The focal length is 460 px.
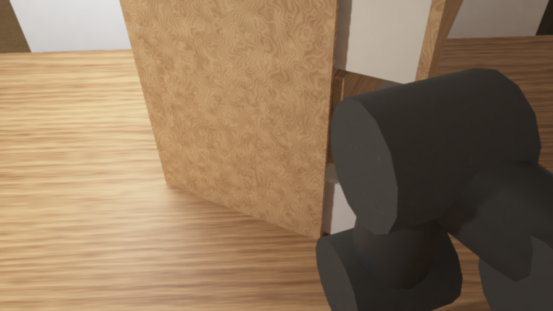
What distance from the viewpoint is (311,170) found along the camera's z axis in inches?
24.57

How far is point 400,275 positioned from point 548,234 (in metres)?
0.131

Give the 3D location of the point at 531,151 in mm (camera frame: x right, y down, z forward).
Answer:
(162, -3, 292)

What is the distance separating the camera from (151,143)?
2.944ft

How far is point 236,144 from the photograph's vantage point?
2.169 feet

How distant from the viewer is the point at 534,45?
1.150 meters

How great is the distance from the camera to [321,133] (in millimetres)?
575

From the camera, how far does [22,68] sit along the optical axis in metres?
1.117

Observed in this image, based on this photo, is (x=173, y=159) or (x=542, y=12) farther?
(x=542, y=12)

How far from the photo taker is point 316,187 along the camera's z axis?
64.1cm

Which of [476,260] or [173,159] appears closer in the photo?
[476,260]

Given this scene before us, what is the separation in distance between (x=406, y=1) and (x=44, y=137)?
0.765 m

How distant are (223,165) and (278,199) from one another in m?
0.100

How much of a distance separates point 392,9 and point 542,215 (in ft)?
0.831

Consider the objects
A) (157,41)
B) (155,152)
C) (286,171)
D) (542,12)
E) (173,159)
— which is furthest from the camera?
(542,12)

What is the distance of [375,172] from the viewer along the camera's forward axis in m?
0.292

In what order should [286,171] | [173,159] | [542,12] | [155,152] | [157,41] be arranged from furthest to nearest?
[542,12], [155,152], [173,159], [286,171], [157,41]

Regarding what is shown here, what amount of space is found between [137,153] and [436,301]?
24.75 inches

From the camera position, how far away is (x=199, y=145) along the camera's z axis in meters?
0.702

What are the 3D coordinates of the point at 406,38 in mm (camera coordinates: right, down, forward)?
(131, -118, 463)

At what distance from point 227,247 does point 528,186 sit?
500mm

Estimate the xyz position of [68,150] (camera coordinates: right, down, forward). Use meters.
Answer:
(-0.402, -0.010, 0.887)
